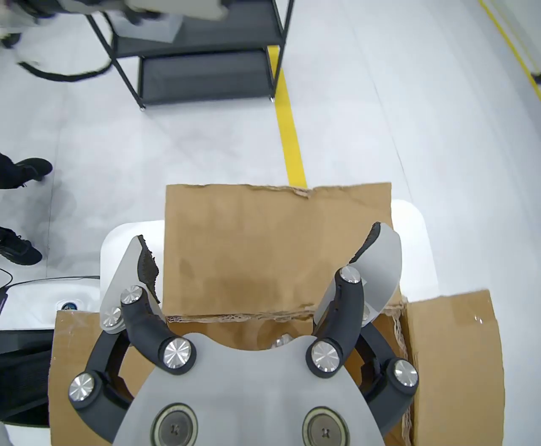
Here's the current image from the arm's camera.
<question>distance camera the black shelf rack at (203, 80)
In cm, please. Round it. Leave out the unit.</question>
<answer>115</answer>
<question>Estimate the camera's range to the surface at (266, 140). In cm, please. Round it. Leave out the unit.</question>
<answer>116</answer>
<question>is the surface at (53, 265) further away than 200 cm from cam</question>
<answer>No.</answer>
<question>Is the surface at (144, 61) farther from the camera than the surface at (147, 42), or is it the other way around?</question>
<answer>surface at (144, 61)</answer>
